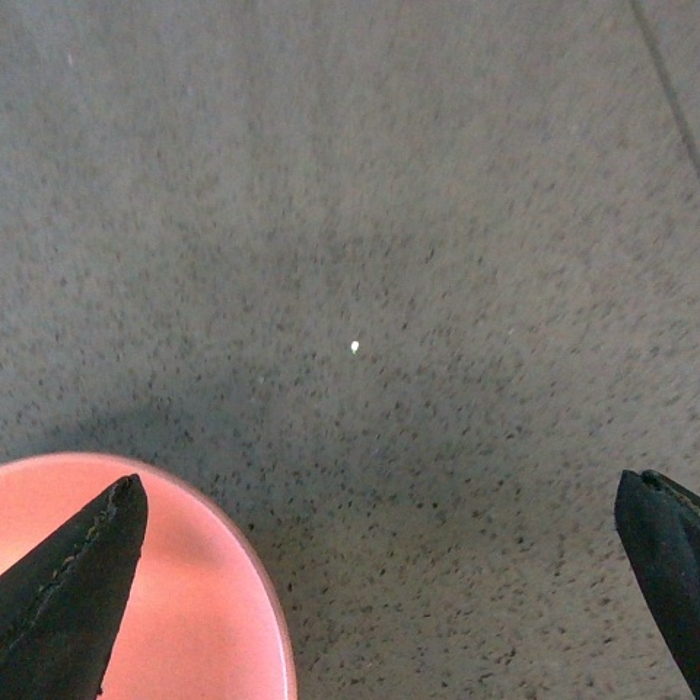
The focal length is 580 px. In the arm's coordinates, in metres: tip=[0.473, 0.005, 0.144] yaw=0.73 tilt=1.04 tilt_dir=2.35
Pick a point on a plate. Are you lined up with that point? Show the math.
Plate: at (203, 633)
Where the gripper would land if it went straight down: (363, 584)
Gap right in the picture ≈ -0.054 m
Gap up in the picture ≈ -0.017 m
Picture right, in the arm's axes = (cos(yaw), sin(yaw)) = (cos(0.73), sin(0.73)) = (0.745, 0.667)
Picture up, in the arm's axes = (-sin(yaw), cos(yaw)) = (-0.667, 0.745)
Move = gap right × picture right + gap up × picture up = -0.054 × (0.745, 0.667) + (-0.017) × (-0.667, 0.745) = (-0.029, -0.049) m
Target = tip + move = (0.473, 0.005) + (-0.029, -0.049) = (0.444, -0.044) m
Distance to move = √((-0.029)² + (-0.049)²) = 0.057 m
Lined up (within 0.02 m)? 0.057 ≥ 0.02, so no
